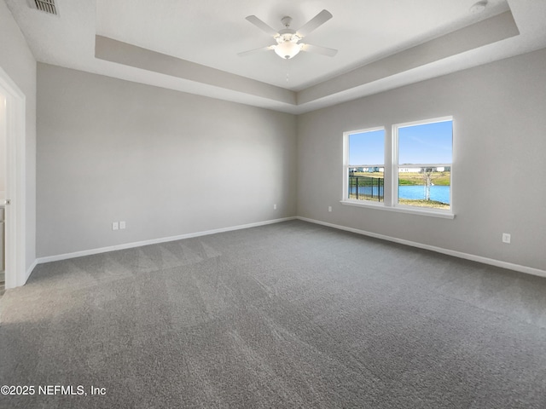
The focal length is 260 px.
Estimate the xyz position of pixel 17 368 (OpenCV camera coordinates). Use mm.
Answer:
(-1571, 1010, 1580)

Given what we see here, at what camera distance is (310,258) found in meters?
3.68

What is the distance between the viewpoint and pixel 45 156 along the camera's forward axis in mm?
3416

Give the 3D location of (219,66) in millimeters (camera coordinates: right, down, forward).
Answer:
(-849, -2207, 4090)

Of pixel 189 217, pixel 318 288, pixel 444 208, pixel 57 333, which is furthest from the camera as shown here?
pixel 189 217

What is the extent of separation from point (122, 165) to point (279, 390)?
389cm

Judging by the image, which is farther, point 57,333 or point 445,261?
point 445,261

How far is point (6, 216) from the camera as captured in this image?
8.71ft

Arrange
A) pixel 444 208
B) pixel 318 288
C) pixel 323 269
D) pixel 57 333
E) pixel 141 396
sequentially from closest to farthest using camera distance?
1. pixel 141 396
2. pixel 57 333
3. pixel 318 288
4. pixel 323 269
5. pixel 444 208

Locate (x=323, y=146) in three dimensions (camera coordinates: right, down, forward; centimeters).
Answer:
(113, -128, 572)

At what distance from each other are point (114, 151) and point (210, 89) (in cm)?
183

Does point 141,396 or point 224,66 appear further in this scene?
point 224,66

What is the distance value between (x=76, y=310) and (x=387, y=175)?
468 cm

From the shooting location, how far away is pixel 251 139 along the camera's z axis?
5.53 meters

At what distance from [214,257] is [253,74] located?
124 inches

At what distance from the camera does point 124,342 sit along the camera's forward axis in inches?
73.2

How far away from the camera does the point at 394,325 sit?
6.84 feet

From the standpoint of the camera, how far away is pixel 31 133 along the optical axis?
3141mm

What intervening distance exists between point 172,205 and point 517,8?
16.0ft

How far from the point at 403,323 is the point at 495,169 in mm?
2616

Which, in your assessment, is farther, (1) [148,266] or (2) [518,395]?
(1) [148,266]

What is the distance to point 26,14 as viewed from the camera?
2.38 metres

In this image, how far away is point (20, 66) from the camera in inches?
102
